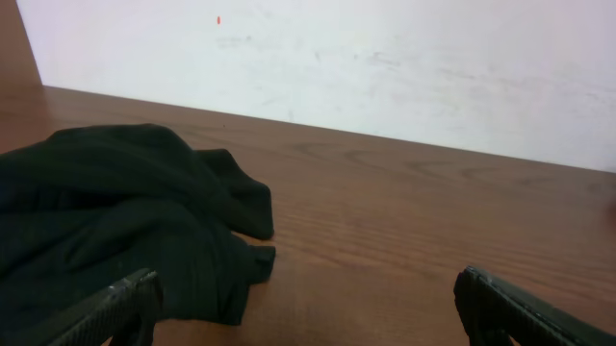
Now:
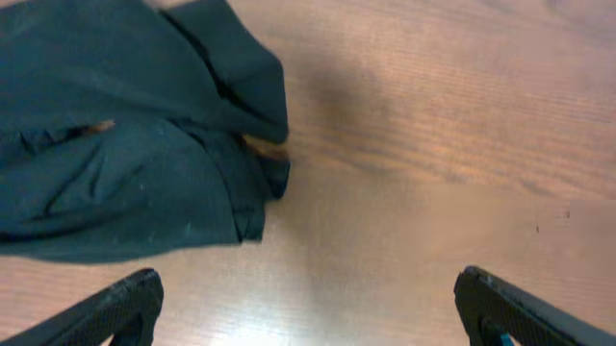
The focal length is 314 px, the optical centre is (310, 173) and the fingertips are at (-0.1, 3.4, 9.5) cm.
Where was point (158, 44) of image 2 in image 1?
[178, 151]
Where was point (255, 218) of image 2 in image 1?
[238, 295]
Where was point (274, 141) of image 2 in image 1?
[261, 238]
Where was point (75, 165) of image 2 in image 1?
[63, 232]
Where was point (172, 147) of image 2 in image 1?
[171, 216]
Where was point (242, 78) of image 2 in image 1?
[237, 194]
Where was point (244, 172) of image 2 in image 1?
[234, 251]
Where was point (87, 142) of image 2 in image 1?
[89, 212]
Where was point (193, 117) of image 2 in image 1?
[196, 197]
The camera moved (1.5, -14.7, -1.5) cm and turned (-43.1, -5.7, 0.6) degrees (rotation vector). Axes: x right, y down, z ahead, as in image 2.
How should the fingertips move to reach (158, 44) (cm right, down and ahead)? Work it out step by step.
Match in image 1: (178, 151)
Lens distortion: small
Without the rotation = (178, 151) rotated by (43.1, 5.7, -0.6) degrees = (163, -153)
Disparity in y = -153 - 44 = -197 px
Pixels from centre = -153 - 173 = -326 px
Depth = (focal length * move down - pixels from centre * move ahead) / disparity = (314 * (-14.7) - (-326) * (-1.5)) / (-197) = (-4615.8 - 489) / (-197) = -5104.8 / (-197) = 25.9 cm
Right of the camera: about -12.7 cm
Down from the camera: about -10.8 cm
Offset = (right, down, depth) - fingertips = (-12.7, -10.8, 25.9) - (-0.1, 3.4, 9.5) = (-12.6, -14.2, 16.4) cm
Between the fingers? no
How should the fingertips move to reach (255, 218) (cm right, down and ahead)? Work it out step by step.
Match in image 1: (238, 295)
Lens distortion: small
Without the rotation = (238, 295) rotated by (43.1, 5.7, -0.6) degrees = (271, 47)
Disparity in y = 47 - 218 = -171 px
Pixels from centre = 47 - 173 = -126 px
Depth = (focal length * move down - pixels from centre * move ahead) / disparity = (314 * (-14.7) - (-126) * (-1.5)) / (-171) = (-4615.8 - 189) / (-171) = -4804.8 / (-171) = 28.1 cm
Right of the camera = (x - centre x) * depth / focal length = (255 - 310) * 28.1 / 314 = -4.9 cm
Down from the camera = (y - centre y) * depth / focal length = (218 - 173) * 28.1 / 314 = 4.0 cm
Offset = (right, down, depth) - fingertips = (-4.9, 4.0, 28.1) - (-0.1, 3.4, 9.5) = (-4.8, 0.6, 18.6) cm
Between the fingers? no
